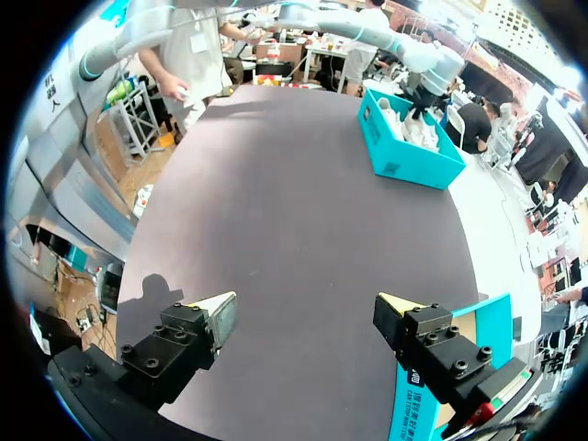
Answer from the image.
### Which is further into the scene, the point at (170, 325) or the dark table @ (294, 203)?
The dark table @ (294, 203)

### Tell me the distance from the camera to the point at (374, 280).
Roughly 39 cm

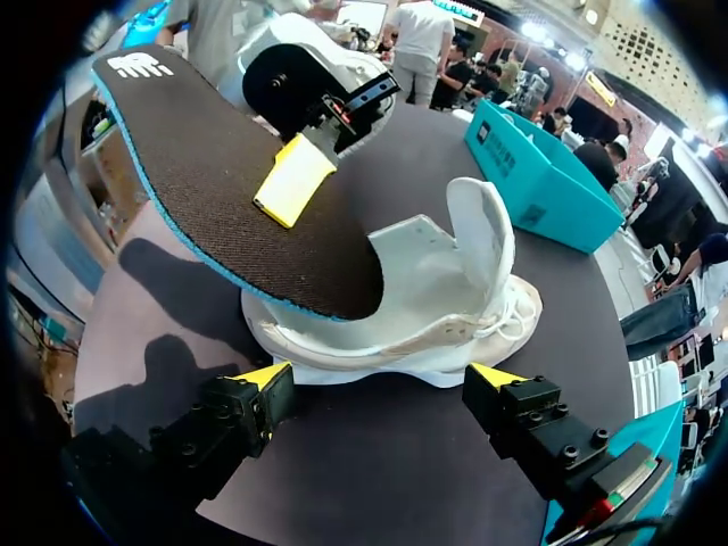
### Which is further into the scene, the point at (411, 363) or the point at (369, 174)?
The point at (369, 174)

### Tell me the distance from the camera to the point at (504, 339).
Roughly 19 cm

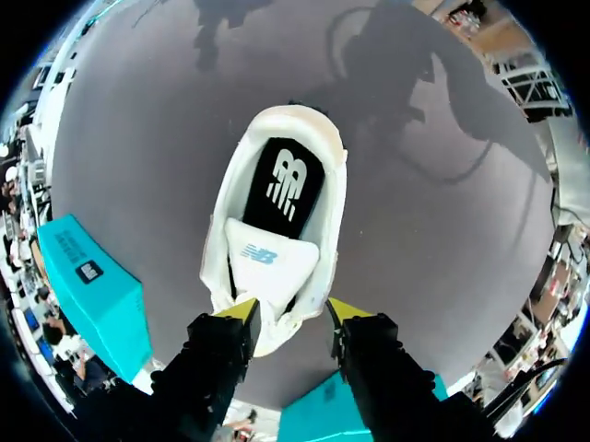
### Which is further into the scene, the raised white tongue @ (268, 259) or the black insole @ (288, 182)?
The black insole

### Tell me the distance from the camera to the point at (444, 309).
Roughly 24 cm

